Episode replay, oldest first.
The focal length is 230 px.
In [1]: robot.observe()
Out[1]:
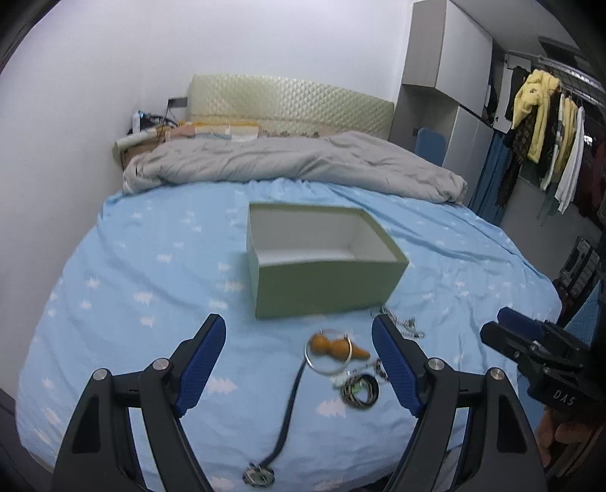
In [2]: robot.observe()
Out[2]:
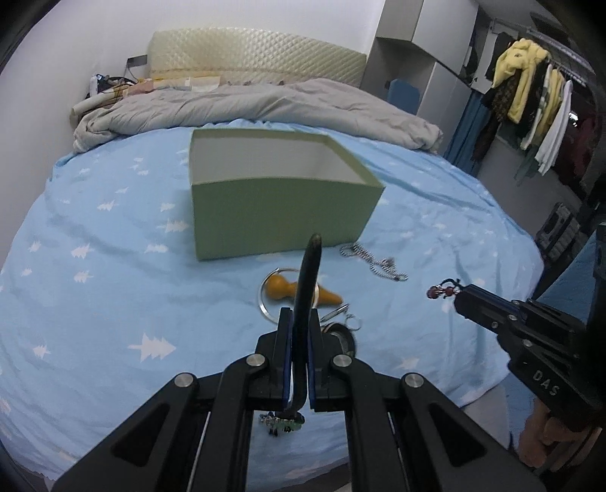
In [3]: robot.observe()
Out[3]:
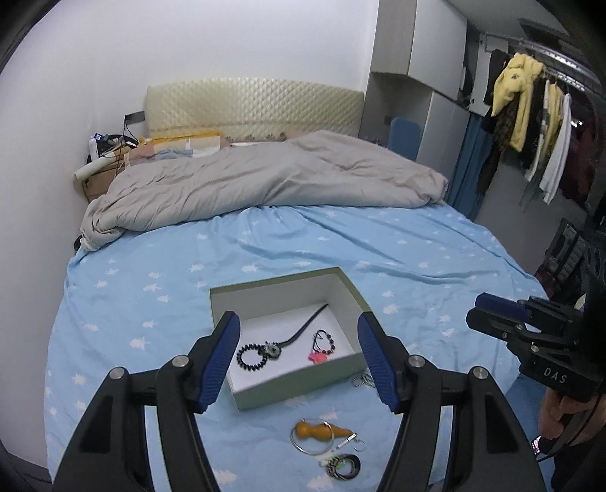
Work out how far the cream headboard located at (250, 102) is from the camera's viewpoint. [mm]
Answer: It's roughly 1433 millimeters from the lens.
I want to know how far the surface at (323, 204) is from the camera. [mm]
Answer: 831 millimeters from the camera.
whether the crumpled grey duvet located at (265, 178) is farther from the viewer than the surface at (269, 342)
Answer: Yes.
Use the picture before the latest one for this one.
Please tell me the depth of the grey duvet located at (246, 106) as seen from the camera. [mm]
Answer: Looks like 652 millimeters.
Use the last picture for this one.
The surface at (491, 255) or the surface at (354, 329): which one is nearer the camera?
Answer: The surface at (354, 329) is in front.
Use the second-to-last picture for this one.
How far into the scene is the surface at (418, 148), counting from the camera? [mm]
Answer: It's roughly 930 millimeters from the lens.
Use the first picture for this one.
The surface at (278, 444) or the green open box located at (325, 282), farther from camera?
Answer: The green open box located at (325, 282) is further.
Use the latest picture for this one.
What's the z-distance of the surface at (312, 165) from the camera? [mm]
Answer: I'd estimate 1035 millimeters.
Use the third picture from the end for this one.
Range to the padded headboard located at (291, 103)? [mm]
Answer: Depth: 1580 millimeters.
